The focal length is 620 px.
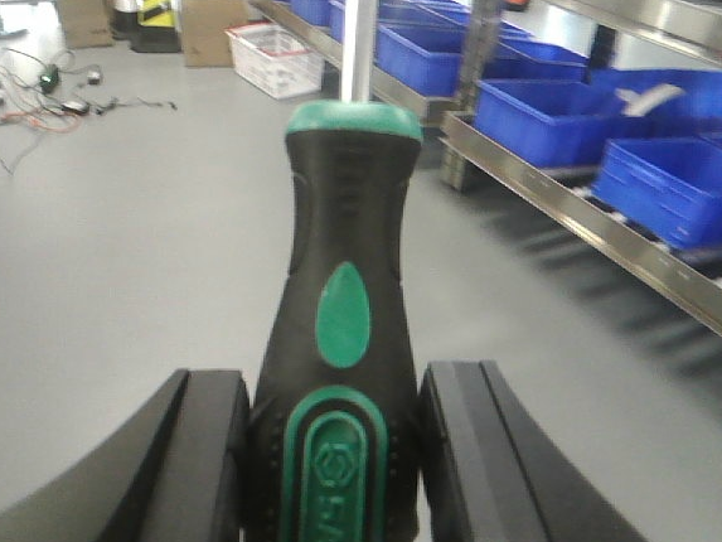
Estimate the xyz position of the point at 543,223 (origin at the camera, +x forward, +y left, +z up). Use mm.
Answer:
(2293, -663, 173)

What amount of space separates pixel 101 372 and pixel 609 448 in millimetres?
1247

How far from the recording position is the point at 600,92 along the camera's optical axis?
215.0cm

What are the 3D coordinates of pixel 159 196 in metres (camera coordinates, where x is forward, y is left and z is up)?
(2.252, 0.740, 0.276)

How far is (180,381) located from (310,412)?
0.02 metres

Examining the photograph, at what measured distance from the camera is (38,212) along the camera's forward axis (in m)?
2.10

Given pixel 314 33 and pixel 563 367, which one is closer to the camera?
pixel 563 367

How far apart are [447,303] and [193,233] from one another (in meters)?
0.88

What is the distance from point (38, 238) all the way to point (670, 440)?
1.91 meters

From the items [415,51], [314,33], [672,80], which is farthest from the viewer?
[314,33]

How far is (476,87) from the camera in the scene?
7.037 ft

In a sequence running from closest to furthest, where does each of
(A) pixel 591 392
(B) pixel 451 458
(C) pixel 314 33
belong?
(B) pixel 451 458 → (A) pixel 591 392 → (C) pixel 314 33

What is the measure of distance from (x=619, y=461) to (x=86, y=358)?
1321 millimetres

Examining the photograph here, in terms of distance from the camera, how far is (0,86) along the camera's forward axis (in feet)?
9.60

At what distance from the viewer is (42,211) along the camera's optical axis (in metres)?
2.11

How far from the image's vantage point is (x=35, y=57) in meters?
3.30

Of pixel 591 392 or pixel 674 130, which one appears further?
pixel 674 130

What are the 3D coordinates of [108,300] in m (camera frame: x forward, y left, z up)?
(1.777, 0.727, -0.086)

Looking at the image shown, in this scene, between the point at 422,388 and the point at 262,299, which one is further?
the point at 262,299

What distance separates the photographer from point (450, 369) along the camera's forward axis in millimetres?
110

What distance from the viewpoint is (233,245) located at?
6.682ft

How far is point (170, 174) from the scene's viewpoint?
2379 mm

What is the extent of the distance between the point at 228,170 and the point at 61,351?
1.06 meters
